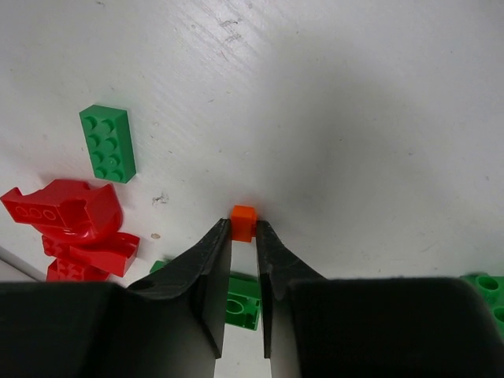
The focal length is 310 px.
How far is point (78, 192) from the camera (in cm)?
14.6
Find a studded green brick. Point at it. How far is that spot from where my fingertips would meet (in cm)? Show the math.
Where the fingertips would meet: at (242, 227), depth ≈ 14.9 cm
Studded green brick: at (105, 125), depth ≈ 12.2 cm
Ahead = object depth - fingertip depth = 12.2 - 14.9 = -2.7 cm
Right of the fingertips ≈ -5.3 cm
Down from the fingertips ≈ -4.3 cm
Straight-line distance = √(ahead² + right² + down²) = √((-2.7)² + (-5.3)² + (-4.3)²) = 7.3 cm
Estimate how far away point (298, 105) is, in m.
0.11
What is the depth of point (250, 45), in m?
0.10
